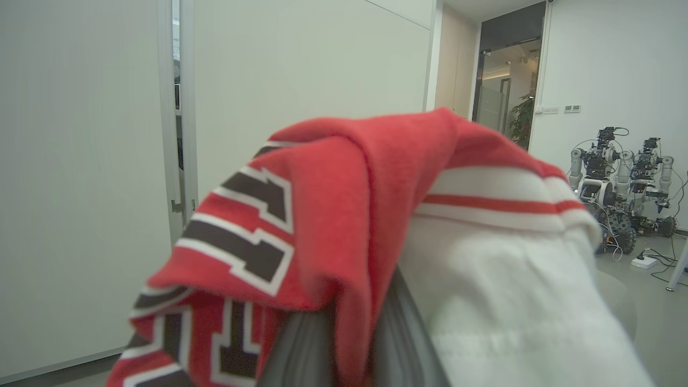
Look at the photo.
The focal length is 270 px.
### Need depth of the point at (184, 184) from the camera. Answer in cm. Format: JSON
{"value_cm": 77.9}

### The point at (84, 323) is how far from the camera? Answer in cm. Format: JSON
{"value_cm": 68.5}

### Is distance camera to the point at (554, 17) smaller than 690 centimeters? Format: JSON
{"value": true}

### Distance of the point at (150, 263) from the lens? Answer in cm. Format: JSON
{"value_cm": 75.8}

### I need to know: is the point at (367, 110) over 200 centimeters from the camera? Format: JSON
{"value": false}

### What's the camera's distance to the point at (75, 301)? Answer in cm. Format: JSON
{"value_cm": 66.7}

